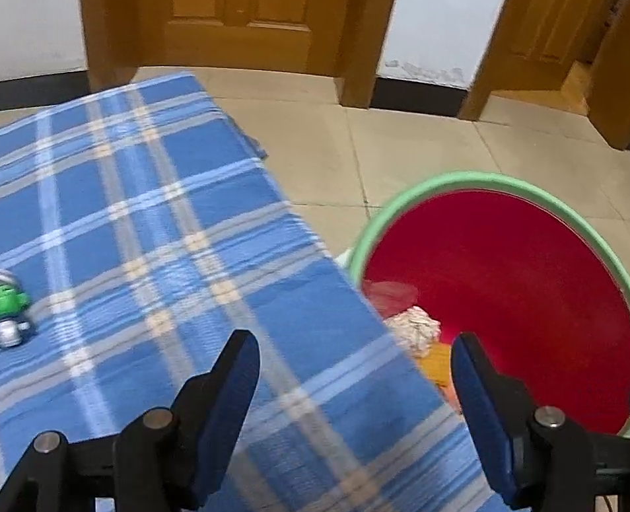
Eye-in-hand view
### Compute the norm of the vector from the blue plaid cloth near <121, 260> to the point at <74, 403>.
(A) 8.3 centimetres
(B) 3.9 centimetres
A

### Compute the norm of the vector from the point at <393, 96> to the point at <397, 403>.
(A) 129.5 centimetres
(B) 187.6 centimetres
A

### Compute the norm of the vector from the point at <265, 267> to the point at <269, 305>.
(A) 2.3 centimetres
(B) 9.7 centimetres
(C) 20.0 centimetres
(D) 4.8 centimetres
A

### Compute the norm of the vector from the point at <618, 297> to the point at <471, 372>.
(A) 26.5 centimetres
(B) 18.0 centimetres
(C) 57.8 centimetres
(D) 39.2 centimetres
A

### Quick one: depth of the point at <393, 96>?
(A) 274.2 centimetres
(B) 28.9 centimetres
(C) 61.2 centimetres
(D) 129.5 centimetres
D

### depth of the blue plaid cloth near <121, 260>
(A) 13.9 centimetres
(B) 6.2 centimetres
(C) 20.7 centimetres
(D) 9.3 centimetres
C

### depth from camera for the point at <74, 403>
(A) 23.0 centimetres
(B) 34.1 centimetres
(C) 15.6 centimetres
C

